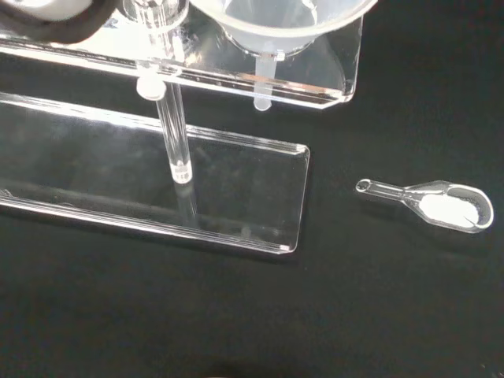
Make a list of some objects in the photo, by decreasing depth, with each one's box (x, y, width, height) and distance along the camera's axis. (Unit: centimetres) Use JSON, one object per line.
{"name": "clear acrylic rack", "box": [0, 7, 363, 247], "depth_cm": 39.1}
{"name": "clear glass scoop", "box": [356, 179, 138, 54], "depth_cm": 39.0}
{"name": "white powder", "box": [419, 195, 60, 33], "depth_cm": 38.9}
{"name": "clear glass tube", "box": [123, 0, 69, 184], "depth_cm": 22.3}
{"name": "white plastic funnel", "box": [191, 0, 186, 78], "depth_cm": 17.5}

